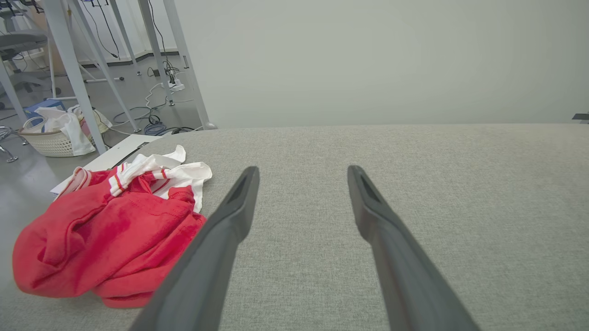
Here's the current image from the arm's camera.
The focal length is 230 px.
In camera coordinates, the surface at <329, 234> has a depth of 24.6 cm.
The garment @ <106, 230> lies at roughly 21.7 cm from the camera.
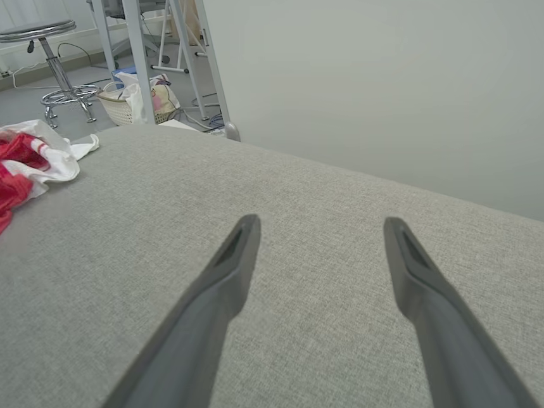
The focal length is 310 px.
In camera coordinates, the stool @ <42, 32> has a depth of 146.2 cm.
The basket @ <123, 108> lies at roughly 142.5 cm from the camera.
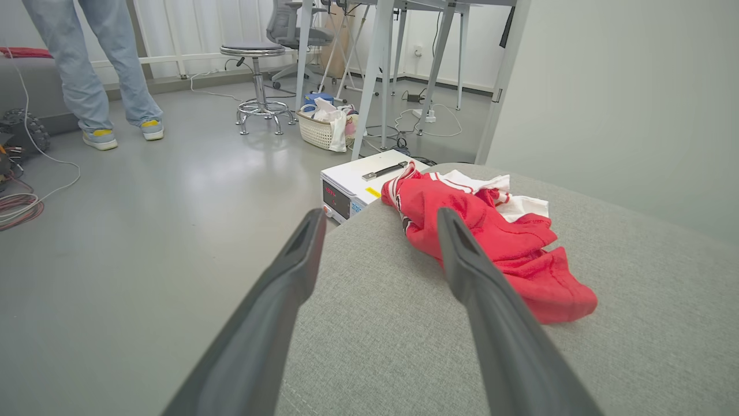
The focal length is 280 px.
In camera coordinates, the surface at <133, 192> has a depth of 105.6 cm.
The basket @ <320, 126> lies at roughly 139.3 cm from the camera.
